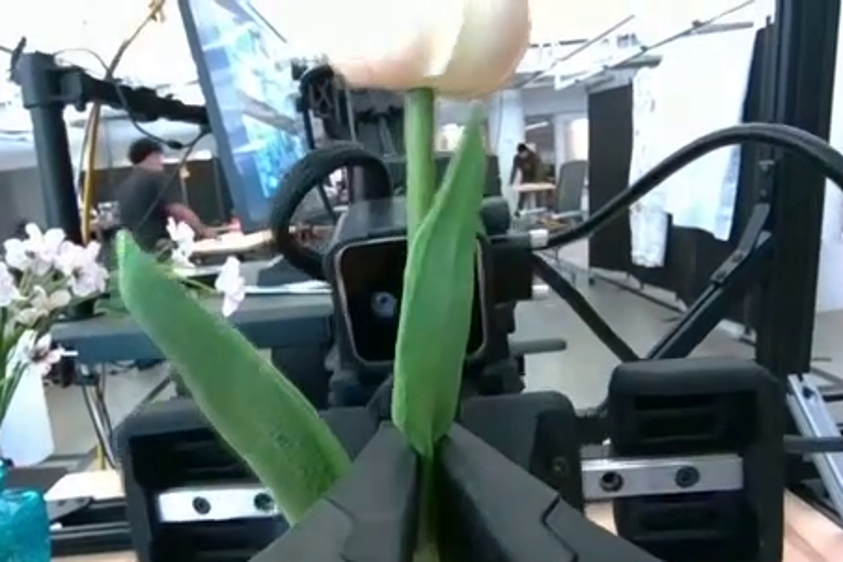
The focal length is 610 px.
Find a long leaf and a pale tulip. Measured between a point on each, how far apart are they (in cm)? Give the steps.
Long leaf: pixel (262, 417), depth ≈ 10.4 cm
Pale tulip: pixel (444, 45), depth ≈ 9.2 cm
Difference across the image ≈ 6.5 cm
Depth difference = 10.4 - 9.2 = 1.2 cm
Distance = √(difference across the image² + depth difference²) = √(6.5² + 1.2²) = 6.6 cm
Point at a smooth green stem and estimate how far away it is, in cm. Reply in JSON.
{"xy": [420, 99], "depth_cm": 9.9}
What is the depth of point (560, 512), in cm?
7.2
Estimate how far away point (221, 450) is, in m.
0.18
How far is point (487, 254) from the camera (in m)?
0.17
